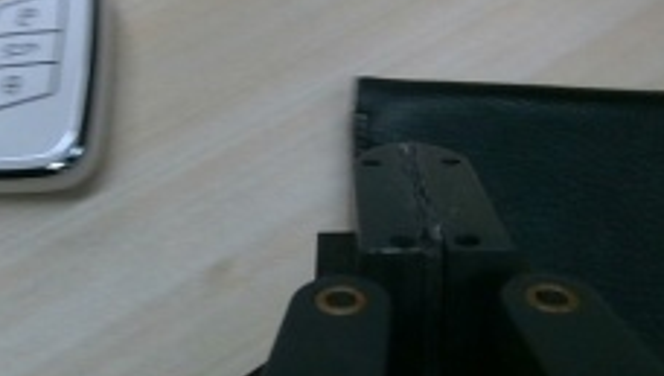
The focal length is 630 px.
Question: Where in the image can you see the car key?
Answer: (21, 80)

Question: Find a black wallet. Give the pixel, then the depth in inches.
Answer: (598, 196), 6 inches

